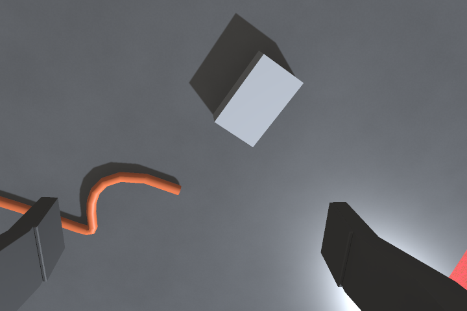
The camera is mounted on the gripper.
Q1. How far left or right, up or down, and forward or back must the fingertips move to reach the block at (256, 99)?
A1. 3.3 centimeters right, then 3.6 centimeters up, then 6.4 centimeters forward

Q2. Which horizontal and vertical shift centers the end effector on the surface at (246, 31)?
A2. 2.7 centimeters right, then 6.8 centimeters up

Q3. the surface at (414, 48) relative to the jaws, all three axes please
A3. 11.8 centimeters right, then 6.0 centimeters up, then 8.0 centimeters forward

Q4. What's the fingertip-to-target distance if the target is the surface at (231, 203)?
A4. about 8.9 centimeters

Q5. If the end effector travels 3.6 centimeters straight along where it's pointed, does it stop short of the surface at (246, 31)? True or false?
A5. true

